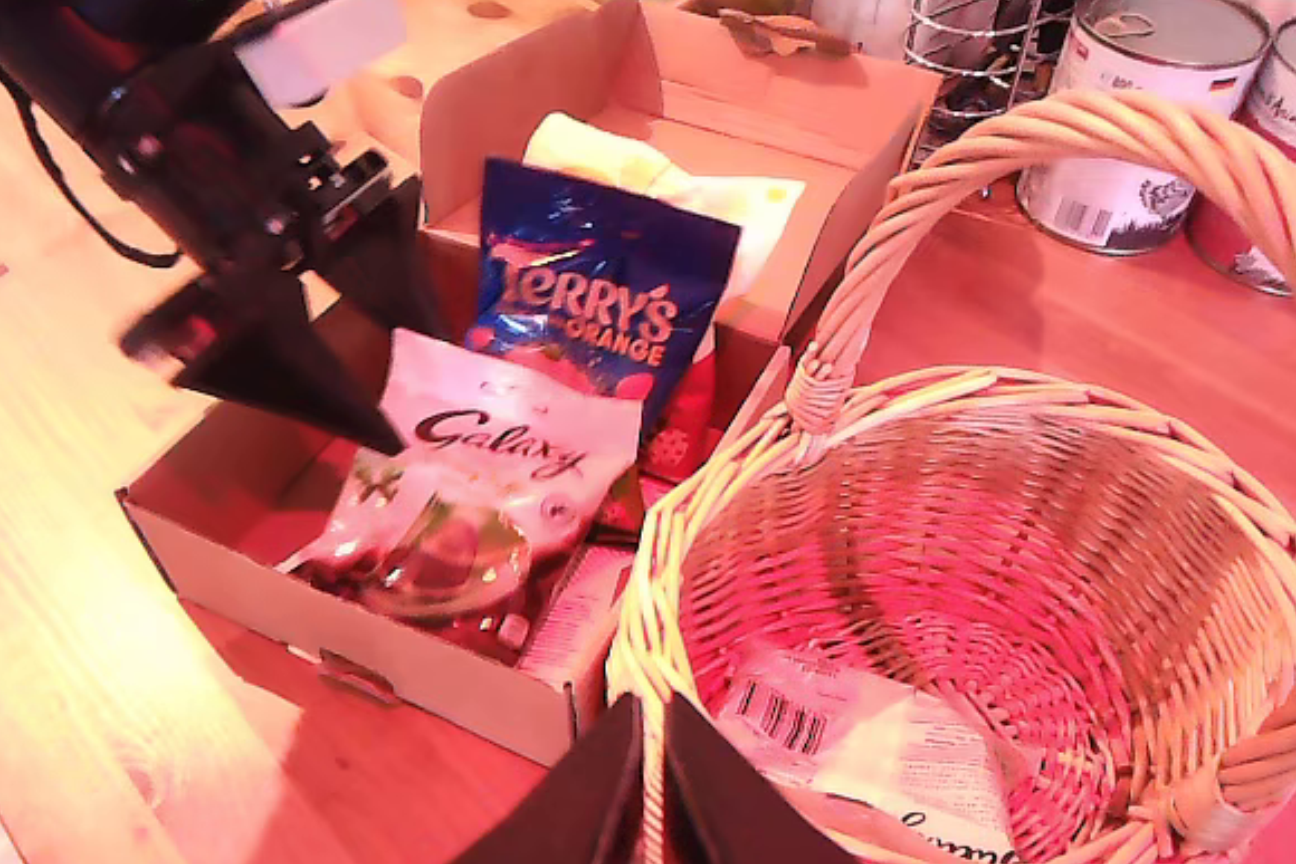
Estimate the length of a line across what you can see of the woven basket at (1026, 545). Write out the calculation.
True size ~ 17.9 cm
Edge pixels: (653, 511), (1285, 511)
Size in the image = 1285 - 653 = 632 px
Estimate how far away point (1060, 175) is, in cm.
58.2
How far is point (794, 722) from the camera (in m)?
0.350
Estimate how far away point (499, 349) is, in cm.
43.6
